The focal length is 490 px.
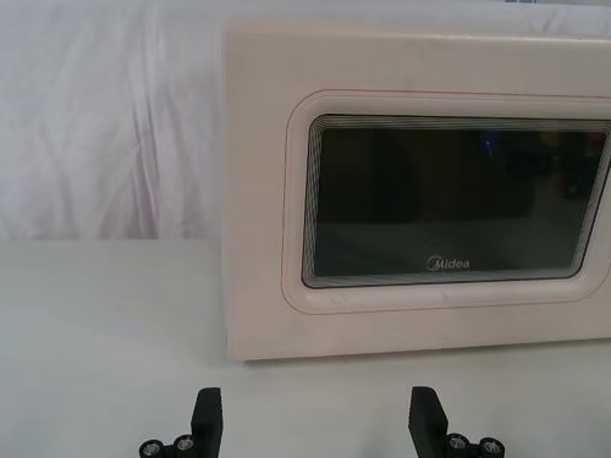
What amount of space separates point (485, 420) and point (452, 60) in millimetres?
243

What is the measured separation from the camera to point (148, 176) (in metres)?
0.660

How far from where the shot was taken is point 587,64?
0.322 metres

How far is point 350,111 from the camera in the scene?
0.305m

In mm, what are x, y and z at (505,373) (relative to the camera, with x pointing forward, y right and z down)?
(385, 158, 114)

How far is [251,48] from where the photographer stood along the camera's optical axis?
0.279 metres

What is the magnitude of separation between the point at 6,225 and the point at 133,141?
0.216 metres

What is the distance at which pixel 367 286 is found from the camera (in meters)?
0.363

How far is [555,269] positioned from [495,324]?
65 millimetres

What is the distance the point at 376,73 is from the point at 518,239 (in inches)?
6.91

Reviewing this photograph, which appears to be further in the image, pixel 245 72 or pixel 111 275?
pixel 111 275

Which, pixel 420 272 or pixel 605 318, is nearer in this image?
pixel 420 272

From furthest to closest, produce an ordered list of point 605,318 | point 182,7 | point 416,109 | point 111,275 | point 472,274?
point 182,7
point 111,275
point 605,318
point 472,274
point 416,109

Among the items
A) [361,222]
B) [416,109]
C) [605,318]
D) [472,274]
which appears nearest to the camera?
[416,109]

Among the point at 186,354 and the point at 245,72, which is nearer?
the point at 245,72

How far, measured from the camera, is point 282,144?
304 millimetres

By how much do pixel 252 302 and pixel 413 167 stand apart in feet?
0.479

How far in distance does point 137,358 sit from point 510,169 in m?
0.323

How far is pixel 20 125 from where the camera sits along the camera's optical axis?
2.003 ft

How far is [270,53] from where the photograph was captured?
0.924 feet

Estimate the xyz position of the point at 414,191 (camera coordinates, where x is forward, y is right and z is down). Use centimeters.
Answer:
(34.2, 7.6, -2.6)

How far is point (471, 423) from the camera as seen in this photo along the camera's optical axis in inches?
13.15

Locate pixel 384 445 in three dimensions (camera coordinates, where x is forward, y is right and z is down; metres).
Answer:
(0.314, 0.051, 0.141)
